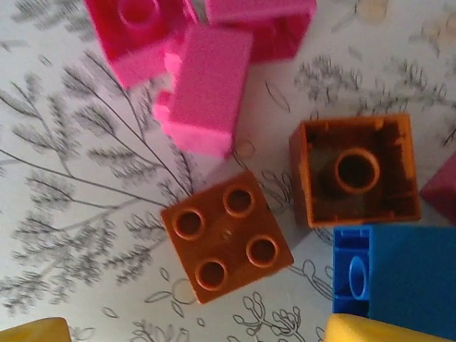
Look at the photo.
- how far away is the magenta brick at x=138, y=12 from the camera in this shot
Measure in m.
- 0.116 m, roughly.
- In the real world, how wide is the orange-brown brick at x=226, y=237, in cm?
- Close to 3.0 cm.
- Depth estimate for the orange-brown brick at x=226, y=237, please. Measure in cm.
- I'd say 10.7 cm.
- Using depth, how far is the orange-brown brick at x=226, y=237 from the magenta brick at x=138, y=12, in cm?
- They're about 7.7 cm apart.
